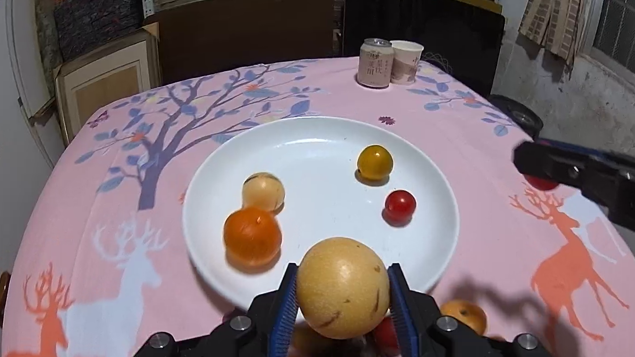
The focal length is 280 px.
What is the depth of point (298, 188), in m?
0.288
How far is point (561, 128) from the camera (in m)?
1.134
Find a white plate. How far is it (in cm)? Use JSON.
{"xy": [313, 154], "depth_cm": 32.5}
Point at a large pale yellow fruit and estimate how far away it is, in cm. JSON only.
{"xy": [343, 281], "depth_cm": 9.6}
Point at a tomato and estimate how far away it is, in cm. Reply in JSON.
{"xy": [400, 204], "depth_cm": 25.1}
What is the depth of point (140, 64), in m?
0.870
